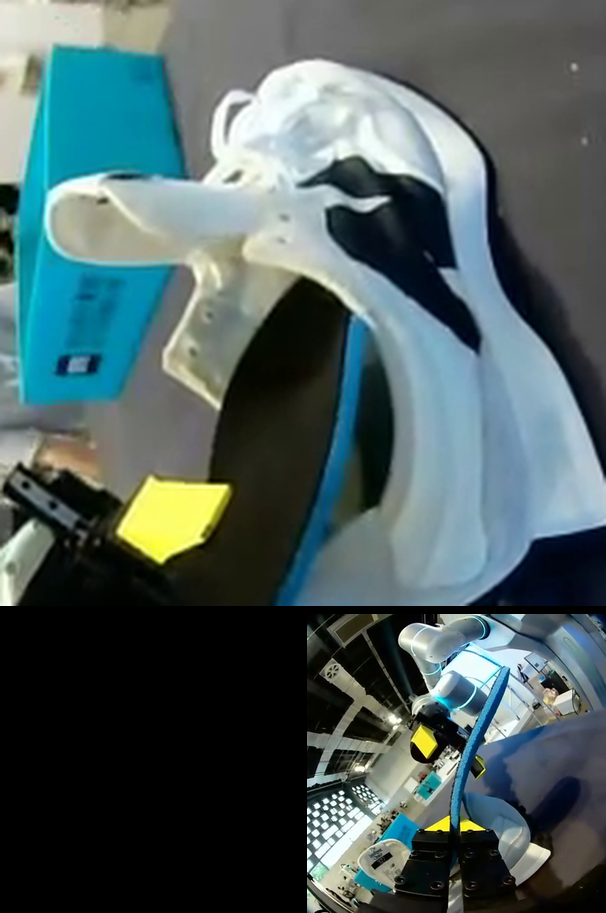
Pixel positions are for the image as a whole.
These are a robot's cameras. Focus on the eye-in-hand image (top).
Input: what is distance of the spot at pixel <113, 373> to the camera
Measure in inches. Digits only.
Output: 28.3
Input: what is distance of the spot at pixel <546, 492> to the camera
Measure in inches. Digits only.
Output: 6.9
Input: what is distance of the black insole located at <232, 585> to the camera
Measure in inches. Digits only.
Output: 5.4
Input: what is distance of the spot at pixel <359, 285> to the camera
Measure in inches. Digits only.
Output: 6.5
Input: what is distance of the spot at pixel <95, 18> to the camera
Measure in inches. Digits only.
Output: 191.3
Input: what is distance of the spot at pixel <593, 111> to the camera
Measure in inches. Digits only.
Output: 7.7
